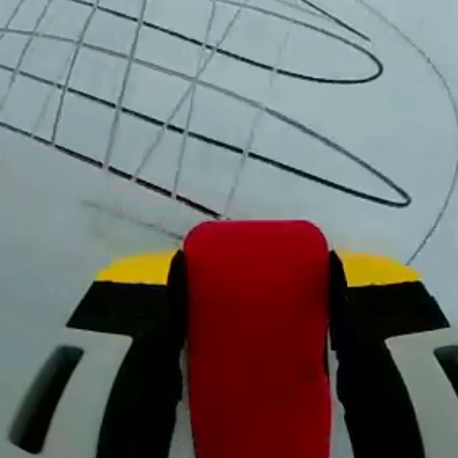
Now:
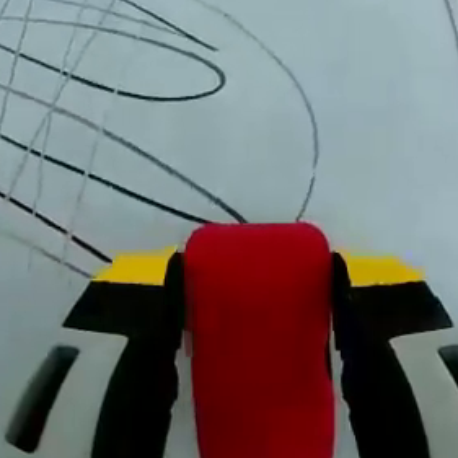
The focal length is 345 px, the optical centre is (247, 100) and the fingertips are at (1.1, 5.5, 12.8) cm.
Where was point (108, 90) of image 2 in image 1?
[265, 68]
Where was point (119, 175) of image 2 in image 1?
[288, 155]
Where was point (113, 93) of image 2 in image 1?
[271, 71]
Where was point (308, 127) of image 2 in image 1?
[452, 116]
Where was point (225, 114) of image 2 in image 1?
[385, 99]
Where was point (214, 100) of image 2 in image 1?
[374, 85]
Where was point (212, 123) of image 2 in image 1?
[375, 106]
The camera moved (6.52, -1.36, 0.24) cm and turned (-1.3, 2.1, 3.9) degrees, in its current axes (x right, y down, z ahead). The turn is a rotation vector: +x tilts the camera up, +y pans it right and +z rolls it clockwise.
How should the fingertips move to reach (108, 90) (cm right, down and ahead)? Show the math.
In image 1: (265, 68)
Lens distortion: small
Corrected for the turn = (265, 68) rotated by (1.3, -2.1, -3.9) degrees = (250, 59)
Parallax in x = 250 - 108 = 142 px
Pixels from centre = 250 - 247 = 3 px
Depth = (focal length * move right - pixels from centre * move ahead) / parallax = (345 * 6.52 - 3 * 0.24) / 142 = (2249.4 - 0.72) / 142 = 2248.68 / 142 = 15.8 cm
Right of the camera ≈ -6.8 cm
Down from the camera ≈ -0.5 cm
Offset = (right, down, depth) - fingertips = (-6.8, -0.5, 15.8) - (1.1, 5.5, 12.8) = (-7.9, -6.0, 3.0) cm
Between the fingers? no
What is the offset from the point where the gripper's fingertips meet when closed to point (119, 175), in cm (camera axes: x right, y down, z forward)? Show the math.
In image 1: (288, 155)
Lens distortion: noticeable, but triangulation still works here
Corrected for the turn = (288, 155) rotated by (1.3, -2.1, -3.9) degrees = (278, 144)
Parallax in x = 278 - 119 = 159 px
Pixels from centre = 278 - 247 = 31 px
Depth = (focal length * move right - pixels from centre * move ahead) / parallax = (345 * 6.52 - 31 * 0.24) / 159 = (2249.4 - 7.44) / 159 = 2241.96 / 159 = 14.1 cm
Right of the camera ≈ -5.6 cm
Down from the camera ≈ 3.3 cm
Offset = (right, down, depth) - fingertips = (-5.6, 3.3, 14.1) - (1.1, 5.5, 12.8) = (-6.7, -2.2, 1.3) cm
Between the fingers? no
